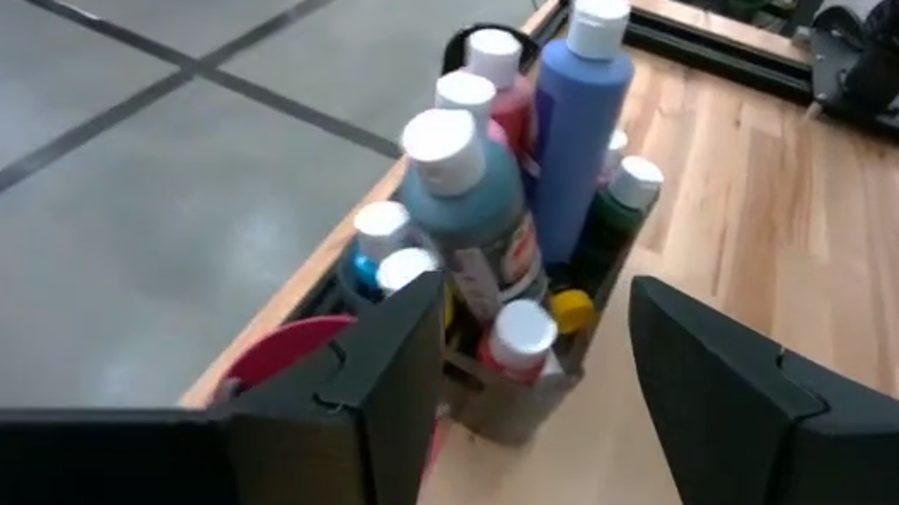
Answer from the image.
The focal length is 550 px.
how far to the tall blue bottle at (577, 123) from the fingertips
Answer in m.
0.198 m.

